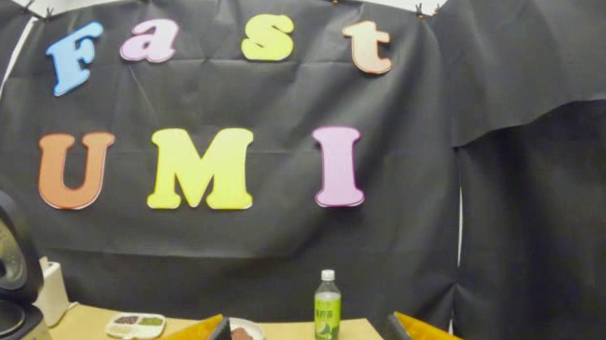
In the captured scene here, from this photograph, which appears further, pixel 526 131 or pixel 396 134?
pixel 396 134

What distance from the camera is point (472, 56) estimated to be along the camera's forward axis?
0.912 m

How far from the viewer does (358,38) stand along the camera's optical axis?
1.117m

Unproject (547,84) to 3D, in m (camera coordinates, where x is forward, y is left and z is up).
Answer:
(0.611, -0.655, 0.288)

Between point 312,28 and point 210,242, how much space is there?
38.46 inches

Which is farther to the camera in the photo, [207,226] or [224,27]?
[224,27]

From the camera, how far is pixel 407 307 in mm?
958

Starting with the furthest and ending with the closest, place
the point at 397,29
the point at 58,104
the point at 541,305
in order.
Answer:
the point at 397,29 → the point at 58,104 → the point at 541,305

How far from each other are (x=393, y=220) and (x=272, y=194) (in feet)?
1.396

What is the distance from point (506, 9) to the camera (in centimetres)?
69.0

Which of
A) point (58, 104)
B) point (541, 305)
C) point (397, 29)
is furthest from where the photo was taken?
point (397, 29)

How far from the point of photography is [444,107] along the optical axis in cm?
108.1

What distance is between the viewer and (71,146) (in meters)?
0.861

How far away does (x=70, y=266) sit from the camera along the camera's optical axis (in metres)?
0.778

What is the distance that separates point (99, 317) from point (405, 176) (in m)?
1.127

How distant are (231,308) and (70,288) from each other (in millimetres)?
594

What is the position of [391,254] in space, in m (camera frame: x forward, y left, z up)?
(0.998, -0.308, -0.326)

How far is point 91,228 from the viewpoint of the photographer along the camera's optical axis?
2.741ft

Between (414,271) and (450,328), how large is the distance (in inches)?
13.51

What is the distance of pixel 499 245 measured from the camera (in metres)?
0.812

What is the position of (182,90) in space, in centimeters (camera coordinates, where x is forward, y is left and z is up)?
(99.1, 41.6, 32.3)

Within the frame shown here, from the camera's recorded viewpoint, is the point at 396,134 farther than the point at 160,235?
Yes

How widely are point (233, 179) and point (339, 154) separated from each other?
0.364 metres
